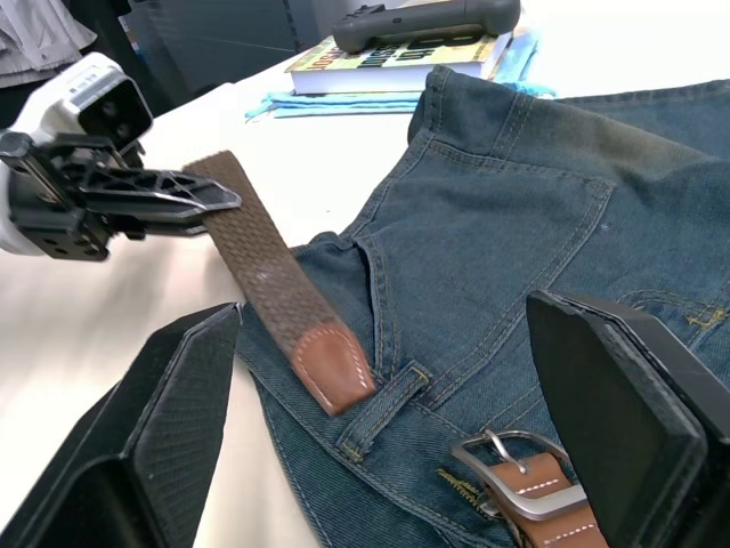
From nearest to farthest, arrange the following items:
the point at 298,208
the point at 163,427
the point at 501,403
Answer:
the point at 163,427 → the point at 501,403 → the point at 298,208

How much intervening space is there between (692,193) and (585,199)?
0.059 m

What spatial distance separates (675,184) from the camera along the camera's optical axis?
10.73 inches

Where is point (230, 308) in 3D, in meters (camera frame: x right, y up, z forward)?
(-0.029, -0.008, 0.097)

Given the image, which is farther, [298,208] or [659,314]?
[298,208]

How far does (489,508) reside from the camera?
0.156 meters

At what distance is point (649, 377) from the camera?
62mm

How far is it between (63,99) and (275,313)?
16.1cm

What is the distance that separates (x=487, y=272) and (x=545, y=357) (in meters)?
0.174

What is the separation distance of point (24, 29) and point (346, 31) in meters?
0.937

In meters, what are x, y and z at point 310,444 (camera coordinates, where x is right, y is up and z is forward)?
(-0.025, -0.077, 0.201)

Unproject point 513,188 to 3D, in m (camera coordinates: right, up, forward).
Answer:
(0.102, 0.059, 0.309)

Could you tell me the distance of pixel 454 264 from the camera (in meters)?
0.271

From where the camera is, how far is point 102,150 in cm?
23.5

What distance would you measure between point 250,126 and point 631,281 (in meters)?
0.444

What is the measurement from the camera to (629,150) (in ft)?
0.975

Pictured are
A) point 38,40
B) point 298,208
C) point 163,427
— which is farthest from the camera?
point 38,40

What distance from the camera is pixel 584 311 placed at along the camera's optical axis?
7.8 centimetres

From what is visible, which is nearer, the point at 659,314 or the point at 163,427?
the point at 163,427

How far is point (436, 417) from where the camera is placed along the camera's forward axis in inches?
7.77

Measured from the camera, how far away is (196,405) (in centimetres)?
7.4

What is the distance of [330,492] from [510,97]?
11.89 inches

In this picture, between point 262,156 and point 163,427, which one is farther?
point 262,156
